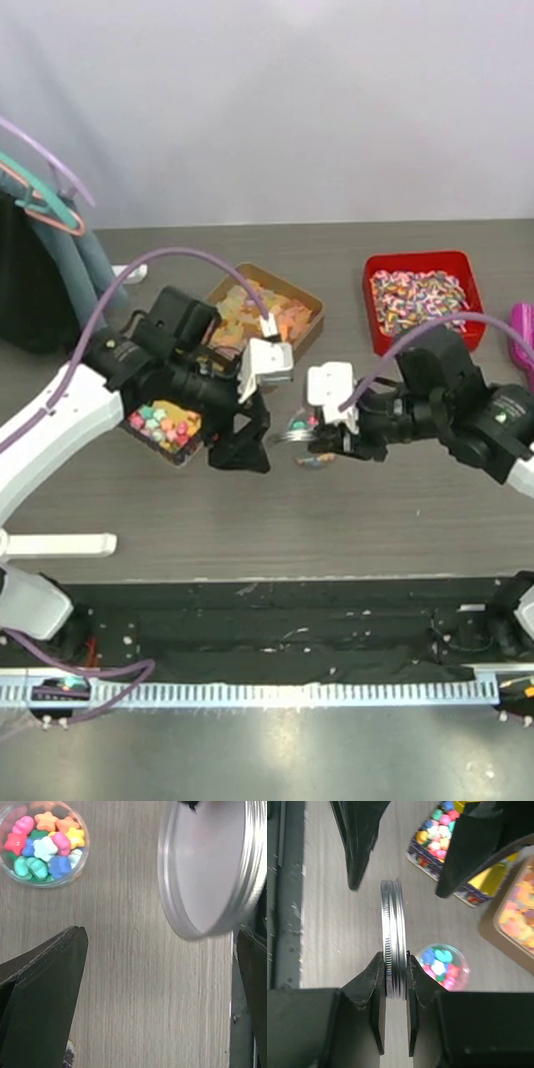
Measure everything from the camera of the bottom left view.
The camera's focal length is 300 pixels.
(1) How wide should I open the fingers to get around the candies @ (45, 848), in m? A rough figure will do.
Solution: 0.07 m
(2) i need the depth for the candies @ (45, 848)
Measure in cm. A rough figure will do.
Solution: 28 cm
